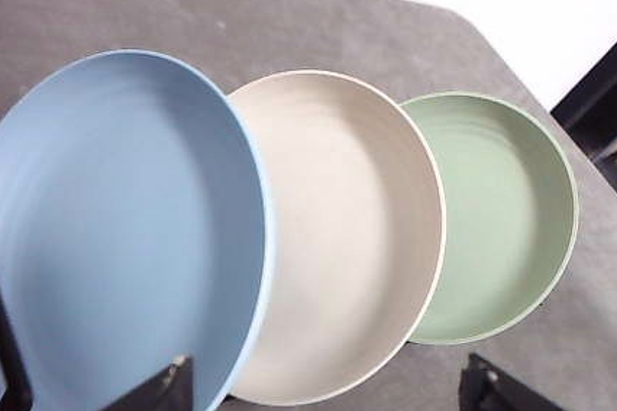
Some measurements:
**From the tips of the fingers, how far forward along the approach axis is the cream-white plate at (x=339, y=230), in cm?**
Approx. 26.2 cm

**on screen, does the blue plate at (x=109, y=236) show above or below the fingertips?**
Above

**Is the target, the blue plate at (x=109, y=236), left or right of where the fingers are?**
Left

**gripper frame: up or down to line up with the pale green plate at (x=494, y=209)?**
Down

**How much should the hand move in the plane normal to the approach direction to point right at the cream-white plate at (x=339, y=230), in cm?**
0.6 cm to the right, then 6.0 cm down

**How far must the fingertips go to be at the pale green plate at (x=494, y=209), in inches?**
Approx. 16.1 in

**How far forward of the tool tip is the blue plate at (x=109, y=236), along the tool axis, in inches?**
Approx. 8.3 in

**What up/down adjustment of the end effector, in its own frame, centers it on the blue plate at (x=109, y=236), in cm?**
4.5 cm down

